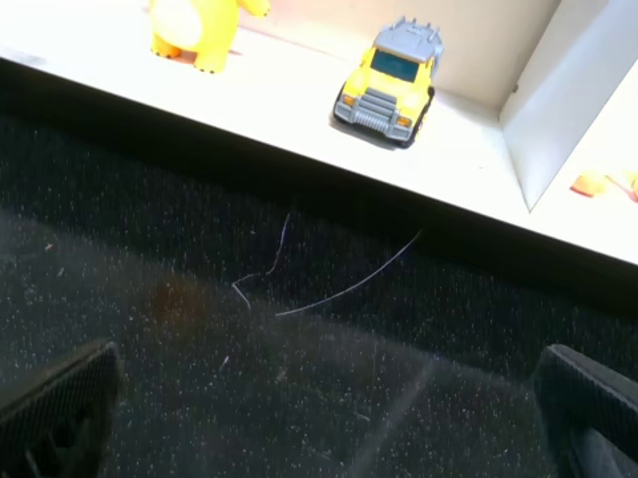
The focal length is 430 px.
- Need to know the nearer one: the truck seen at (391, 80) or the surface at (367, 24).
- The truck seen at (391, 80)
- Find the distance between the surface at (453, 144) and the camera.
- 35.2 centimeters
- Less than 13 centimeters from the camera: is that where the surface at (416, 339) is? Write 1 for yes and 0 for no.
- 0
